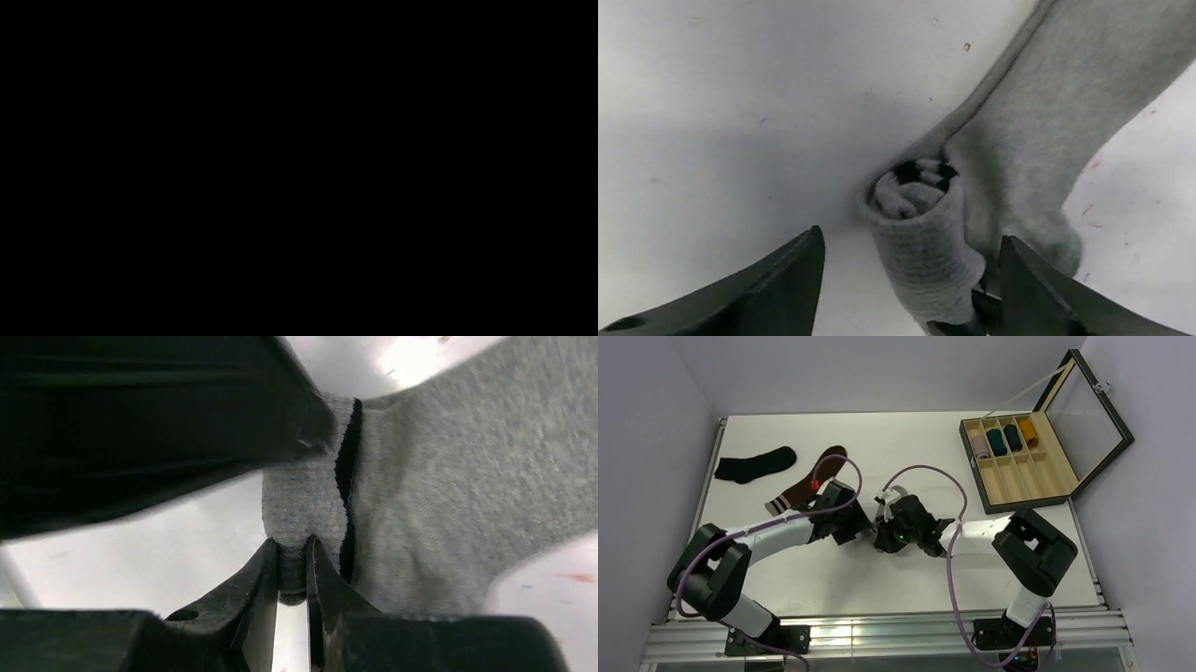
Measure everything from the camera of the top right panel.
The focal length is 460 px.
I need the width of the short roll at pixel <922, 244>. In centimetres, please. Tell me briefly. The short roll at pixel <922, 244> measures 3.2 centimetres across.
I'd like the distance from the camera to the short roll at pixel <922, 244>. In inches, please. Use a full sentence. The estimated depth of the short roll at pixel <922, 244> from the camera is 6.3 inches.
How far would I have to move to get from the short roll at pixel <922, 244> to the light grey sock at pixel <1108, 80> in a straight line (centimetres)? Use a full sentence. The segment joining the short roll at pixel <922, 244> and the light grey sock at pixel <1108, 80> has a length of 11.4 centimetres.
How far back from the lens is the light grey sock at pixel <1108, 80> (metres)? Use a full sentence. Seen from the camera, the light grey sock at pixel <1108, 80> lies at a depth of 0.203 metres.
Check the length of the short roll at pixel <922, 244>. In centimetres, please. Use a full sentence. In real life, the short roll at pixel <922, 244> is about 6.6 centimetres long.
